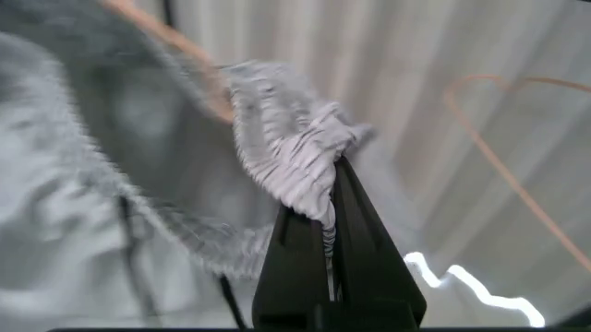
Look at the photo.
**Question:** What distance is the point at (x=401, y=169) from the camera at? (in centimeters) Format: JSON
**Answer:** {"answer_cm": 106.9}

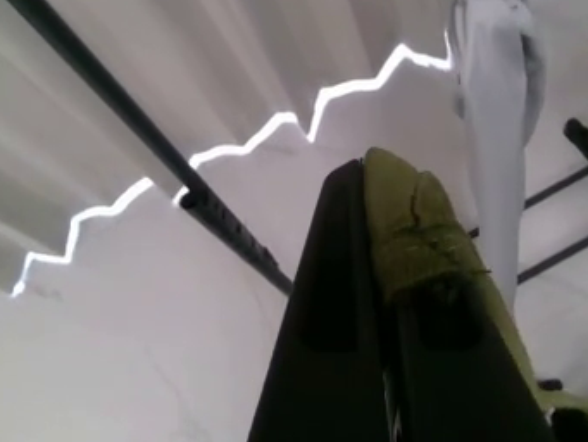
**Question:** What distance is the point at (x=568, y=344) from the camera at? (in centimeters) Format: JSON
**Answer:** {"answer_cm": 112.5}

